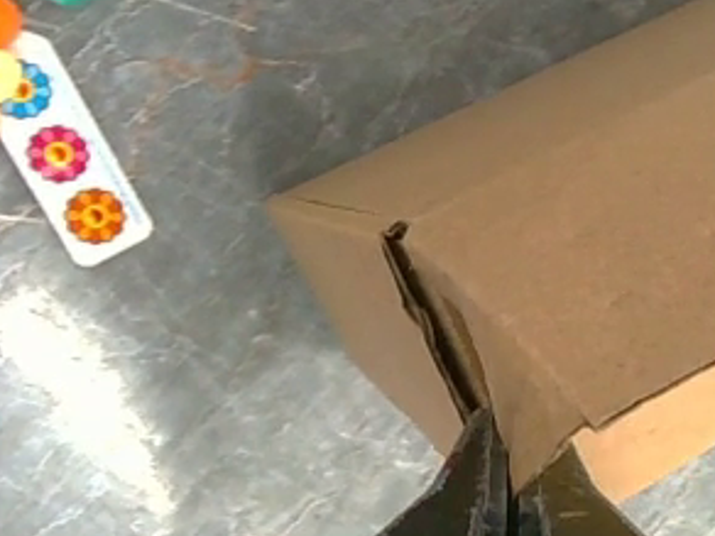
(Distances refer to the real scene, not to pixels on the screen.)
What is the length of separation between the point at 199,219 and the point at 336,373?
7.0 cm

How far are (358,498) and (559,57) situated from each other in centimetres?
17.4

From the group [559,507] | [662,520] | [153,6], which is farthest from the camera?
[662,520]

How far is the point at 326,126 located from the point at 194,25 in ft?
0.169

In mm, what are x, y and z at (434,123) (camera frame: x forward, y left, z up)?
(319, -26, 47)

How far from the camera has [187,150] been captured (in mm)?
325

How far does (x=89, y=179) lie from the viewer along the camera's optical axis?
1.046 feet

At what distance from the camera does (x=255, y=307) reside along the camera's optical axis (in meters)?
0.334

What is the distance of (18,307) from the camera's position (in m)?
0.321

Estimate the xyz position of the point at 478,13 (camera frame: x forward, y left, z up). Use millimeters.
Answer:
(335, -43, 89)

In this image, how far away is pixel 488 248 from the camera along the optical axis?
0.134 m

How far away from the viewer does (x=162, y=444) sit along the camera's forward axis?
334mm

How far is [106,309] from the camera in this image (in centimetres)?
32.6

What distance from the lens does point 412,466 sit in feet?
1.150

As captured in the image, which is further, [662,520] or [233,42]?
[662,520]

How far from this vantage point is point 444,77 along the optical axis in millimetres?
336

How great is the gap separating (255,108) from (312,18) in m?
0.035

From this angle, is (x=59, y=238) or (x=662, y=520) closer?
(x=59, y=238)

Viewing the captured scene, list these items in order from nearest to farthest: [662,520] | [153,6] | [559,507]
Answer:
[559,507], [153,6], [662,520]

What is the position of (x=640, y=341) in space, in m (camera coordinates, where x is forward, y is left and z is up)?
(0.113, -0.034, -0.009)

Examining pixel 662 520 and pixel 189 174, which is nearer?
pixel 189 174

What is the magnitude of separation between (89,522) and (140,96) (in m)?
0.140

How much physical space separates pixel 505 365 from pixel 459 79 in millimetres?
228
